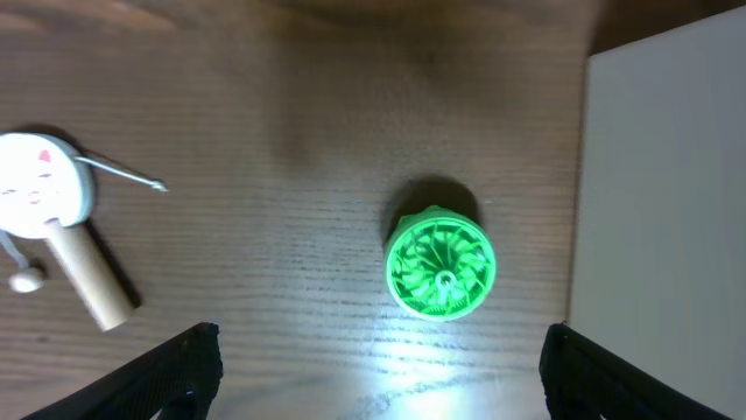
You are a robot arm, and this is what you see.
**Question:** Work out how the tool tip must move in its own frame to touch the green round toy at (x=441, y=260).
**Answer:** 3.0 cm to the right / 2.2 cm down / 7.1 cm forward.

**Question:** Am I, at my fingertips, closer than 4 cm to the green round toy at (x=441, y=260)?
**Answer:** No.

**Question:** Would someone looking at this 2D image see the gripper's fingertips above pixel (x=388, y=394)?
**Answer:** Yes.

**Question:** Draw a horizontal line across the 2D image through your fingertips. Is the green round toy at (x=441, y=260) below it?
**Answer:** No.

